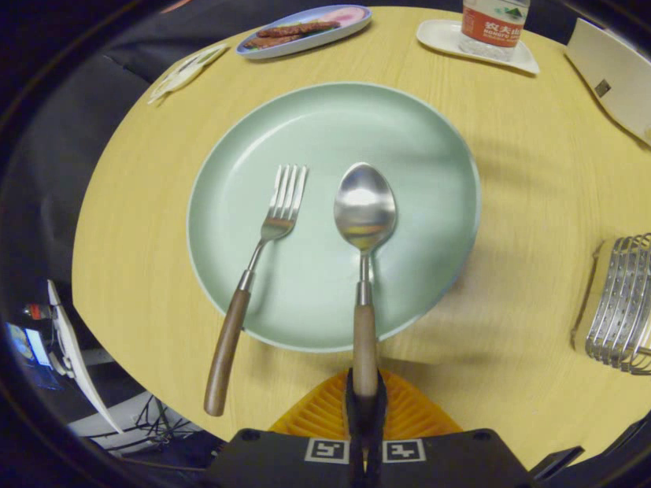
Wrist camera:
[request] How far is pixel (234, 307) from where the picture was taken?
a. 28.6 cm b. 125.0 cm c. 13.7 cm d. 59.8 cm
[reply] c.
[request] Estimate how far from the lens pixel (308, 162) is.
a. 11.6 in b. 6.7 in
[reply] b.
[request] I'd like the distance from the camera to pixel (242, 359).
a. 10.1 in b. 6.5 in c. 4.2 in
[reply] b.
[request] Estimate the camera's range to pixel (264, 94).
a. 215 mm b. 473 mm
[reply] a.
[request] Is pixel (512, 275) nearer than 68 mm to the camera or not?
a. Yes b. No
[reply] b.
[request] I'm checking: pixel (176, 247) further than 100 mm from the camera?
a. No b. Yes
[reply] b.
